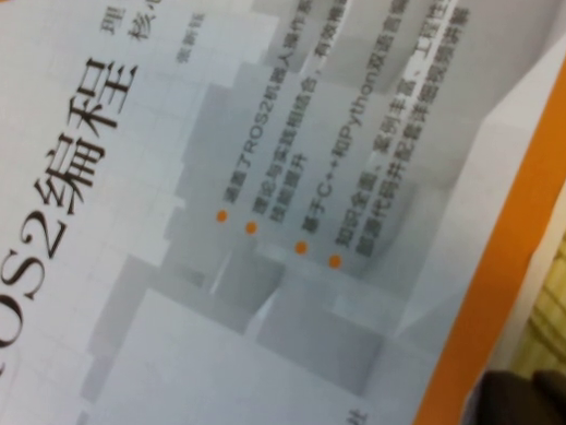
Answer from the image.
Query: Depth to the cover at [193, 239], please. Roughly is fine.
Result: Maybe 0.15 meters.
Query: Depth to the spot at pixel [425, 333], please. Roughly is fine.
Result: Maybe 0.13 meters.
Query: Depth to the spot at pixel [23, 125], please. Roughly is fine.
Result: Maybe 0.18 meters.
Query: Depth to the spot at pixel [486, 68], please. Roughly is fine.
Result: Maybe 0.13 meters.
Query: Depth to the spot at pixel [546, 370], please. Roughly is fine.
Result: Maybe 0.12 meters.
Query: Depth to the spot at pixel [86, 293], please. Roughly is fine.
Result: Maybe 0.16 meters.
